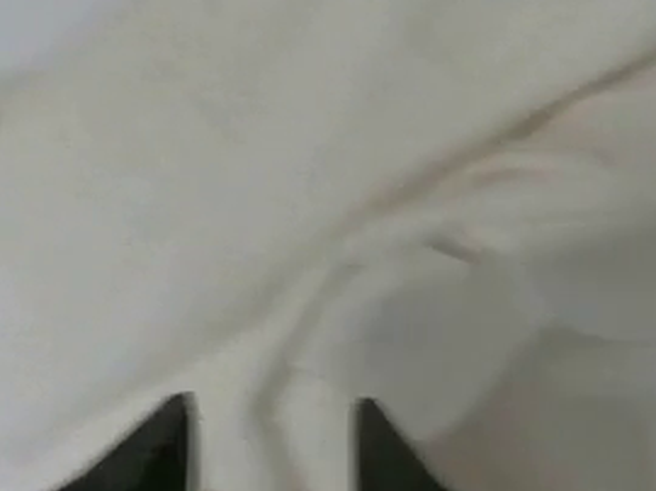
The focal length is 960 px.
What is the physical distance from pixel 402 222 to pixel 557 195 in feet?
0.125

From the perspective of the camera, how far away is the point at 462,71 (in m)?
0.213

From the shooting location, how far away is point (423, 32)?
218mm

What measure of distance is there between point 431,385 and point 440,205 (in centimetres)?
4.3

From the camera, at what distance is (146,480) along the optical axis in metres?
0.107

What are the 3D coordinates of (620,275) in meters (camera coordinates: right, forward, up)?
(0.060, 0.196, -0.006)

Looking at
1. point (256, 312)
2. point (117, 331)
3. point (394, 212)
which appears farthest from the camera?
point (117, 331)

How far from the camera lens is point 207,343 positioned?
258mm

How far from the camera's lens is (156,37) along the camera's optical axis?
25.3 cm

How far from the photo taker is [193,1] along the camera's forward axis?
0.246 m

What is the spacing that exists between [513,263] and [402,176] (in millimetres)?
35

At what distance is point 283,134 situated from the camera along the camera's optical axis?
0.781 feet

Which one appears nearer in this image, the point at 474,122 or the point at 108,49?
the point at 474,122

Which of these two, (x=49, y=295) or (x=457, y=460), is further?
(x=49, y=295)

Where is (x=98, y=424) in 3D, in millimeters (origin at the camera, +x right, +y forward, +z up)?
(-69, 284, -54)

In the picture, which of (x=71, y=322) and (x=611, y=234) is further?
(x=71, y=322)

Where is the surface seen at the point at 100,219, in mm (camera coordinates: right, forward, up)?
(-65, 271, 7)

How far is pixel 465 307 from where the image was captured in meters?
0.216

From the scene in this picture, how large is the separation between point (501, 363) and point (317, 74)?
3.21 inches

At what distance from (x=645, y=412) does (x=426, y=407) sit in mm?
50

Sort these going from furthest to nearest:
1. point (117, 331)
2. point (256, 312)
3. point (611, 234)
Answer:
point (117, 331) > point (256, 312) > point (611, 234)

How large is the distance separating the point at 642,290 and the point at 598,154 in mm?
29

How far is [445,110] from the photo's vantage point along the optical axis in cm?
21.6
